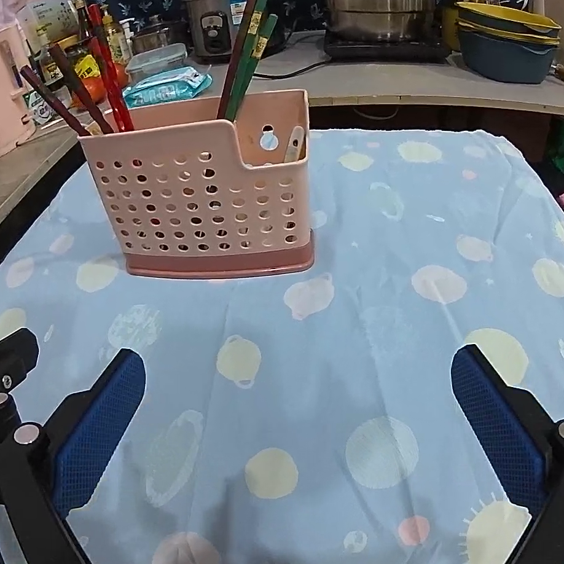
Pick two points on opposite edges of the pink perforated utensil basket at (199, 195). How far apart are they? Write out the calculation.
Actual size ≈ 15.9 cm
Edge pixels: (191, 100), (206, 278)
Size in the image = sqrt((206 - 191)^2 + (278 - 100)^2) = 179 px
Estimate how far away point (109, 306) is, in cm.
31.9
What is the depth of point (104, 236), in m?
0.396
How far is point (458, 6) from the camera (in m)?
0.637
